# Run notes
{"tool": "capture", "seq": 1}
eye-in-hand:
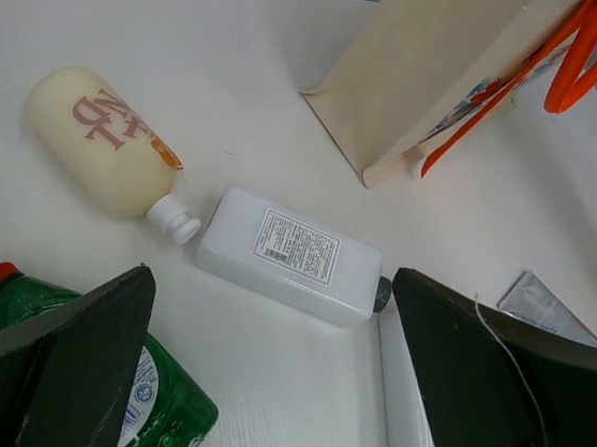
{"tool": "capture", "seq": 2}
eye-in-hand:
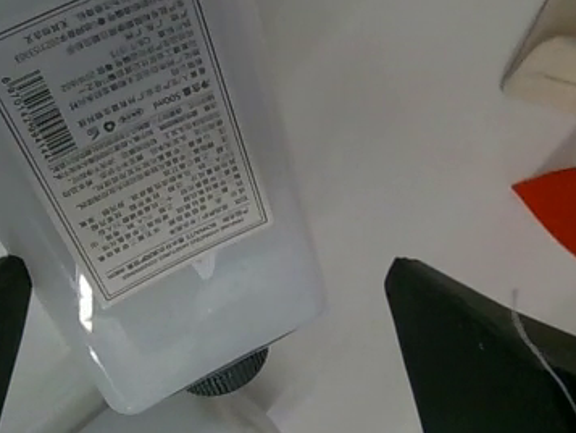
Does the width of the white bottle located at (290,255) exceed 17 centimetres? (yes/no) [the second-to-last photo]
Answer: No.
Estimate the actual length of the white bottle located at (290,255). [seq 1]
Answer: ~16.2 centimetres.
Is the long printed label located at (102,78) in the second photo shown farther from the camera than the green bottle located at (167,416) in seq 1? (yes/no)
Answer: No.
